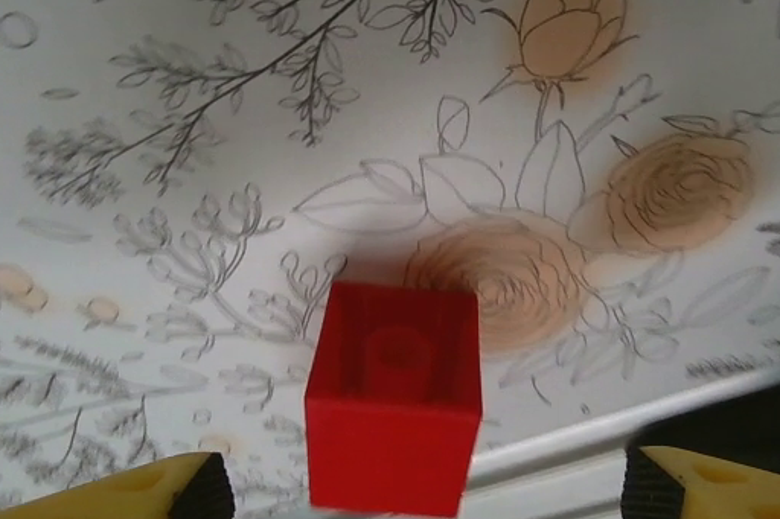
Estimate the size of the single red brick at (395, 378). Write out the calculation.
Physical span ≈ 4.7 cm
Opposite edges: (384, 514), (403, 288)
Apparent span = √((403 − 384)² + (514 − 288)²) = 227 px
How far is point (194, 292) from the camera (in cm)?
13.2
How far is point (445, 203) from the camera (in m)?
0.11
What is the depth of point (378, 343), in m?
0.12
